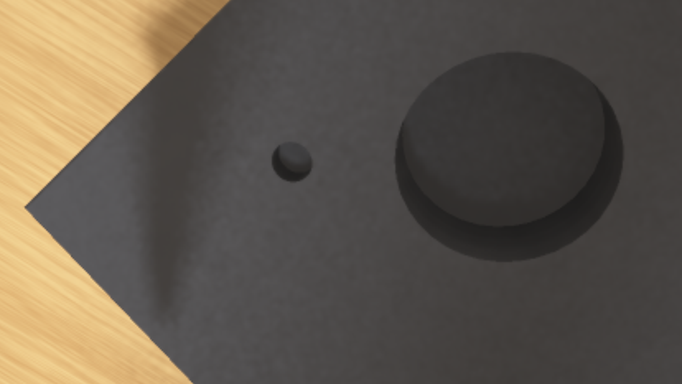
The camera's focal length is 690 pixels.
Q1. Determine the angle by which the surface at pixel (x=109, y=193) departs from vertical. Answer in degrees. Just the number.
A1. 90

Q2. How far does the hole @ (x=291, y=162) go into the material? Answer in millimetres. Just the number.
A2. 4

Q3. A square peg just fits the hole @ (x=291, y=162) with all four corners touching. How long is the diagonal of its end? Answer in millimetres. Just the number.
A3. 6

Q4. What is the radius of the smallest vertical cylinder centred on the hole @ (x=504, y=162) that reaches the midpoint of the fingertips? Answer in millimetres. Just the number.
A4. 35

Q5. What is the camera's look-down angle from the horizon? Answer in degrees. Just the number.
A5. 68

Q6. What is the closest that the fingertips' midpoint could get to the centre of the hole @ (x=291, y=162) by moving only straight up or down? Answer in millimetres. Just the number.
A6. 37

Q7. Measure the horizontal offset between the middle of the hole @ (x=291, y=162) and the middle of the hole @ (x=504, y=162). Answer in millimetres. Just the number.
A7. 28

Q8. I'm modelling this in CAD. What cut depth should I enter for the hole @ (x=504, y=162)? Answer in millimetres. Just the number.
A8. 13

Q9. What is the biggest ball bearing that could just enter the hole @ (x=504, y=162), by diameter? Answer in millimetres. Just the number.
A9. 28

